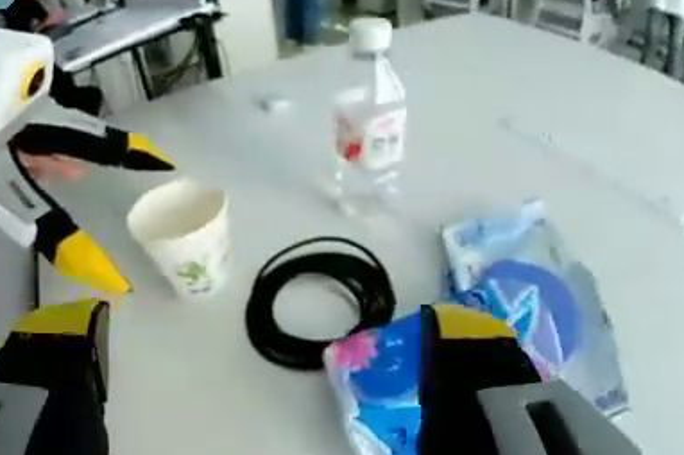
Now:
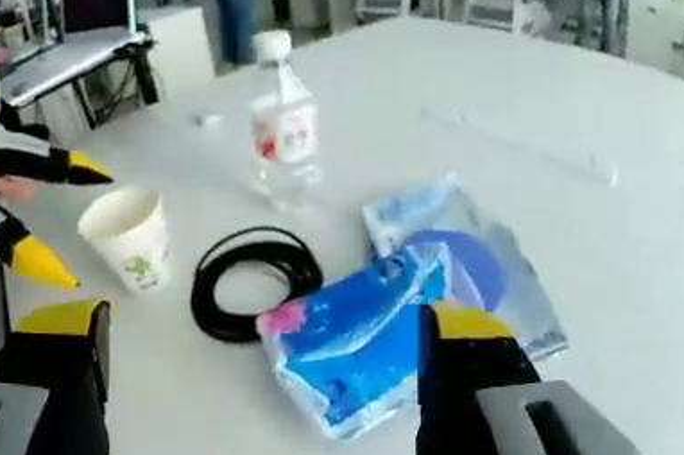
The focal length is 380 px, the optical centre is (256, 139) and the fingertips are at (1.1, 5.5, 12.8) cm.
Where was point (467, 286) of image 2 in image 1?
[550, 335]
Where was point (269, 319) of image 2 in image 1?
[338, 351]
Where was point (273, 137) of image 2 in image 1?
[360, 139]
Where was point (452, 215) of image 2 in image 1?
[533, 248]
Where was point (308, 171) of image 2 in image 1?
[390, 178]
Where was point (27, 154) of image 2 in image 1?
[80, 133]
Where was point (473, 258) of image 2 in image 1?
[552, 301]
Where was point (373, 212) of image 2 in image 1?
[455, 235]
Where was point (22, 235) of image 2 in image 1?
[69, 231]
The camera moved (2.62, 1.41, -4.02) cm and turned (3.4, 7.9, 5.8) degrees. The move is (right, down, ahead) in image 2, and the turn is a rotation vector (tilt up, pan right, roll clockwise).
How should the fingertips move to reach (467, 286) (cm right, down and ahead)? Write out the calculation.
Same point in image 1: (550, 335)
Lens distortion: too large to triangulate
Depth by eye ≈ 21.1 cm
Right of the camera ≈ 14.0 cm
Down from the camera ≈ 9.7 cm
Offset = (right, down, depth) - fingertips = (14.0, 9.7, 21.1) - (1.1, 5.5, 12.8) = (12.9, 4.2, 8.3) cm
Between the fingers? no
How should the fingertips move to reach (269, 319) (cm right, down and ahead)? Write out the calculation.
Same point in image 1: (338, 351)
Lens distortion: too large to triangulate
Depth by eye ≈ 22.9 cm
Right of the camera ≈ 0.8 cm
Down from the camera ≈ 11.8 cm
Offset = (right, down, depth) - fingertips = (0.8, 11.8, 22.9) - (1.1, 5.5, 12.8) = (-0.3, 6.3, 10.1) cm
Between the fingers? no
